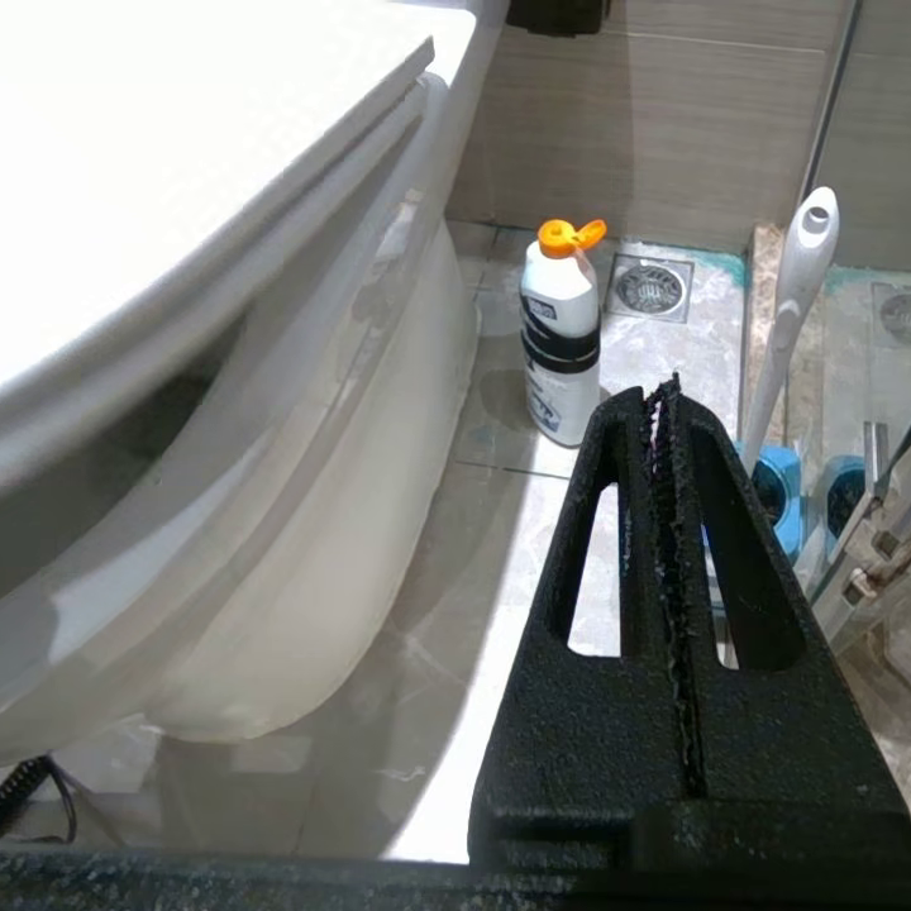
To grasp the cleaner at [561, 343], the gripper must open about 7.0 centimeters.
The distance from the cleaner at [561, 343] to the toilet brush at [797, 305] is 29.2 centimeters.
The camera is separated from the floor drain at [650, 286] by 95.7 centimeters.
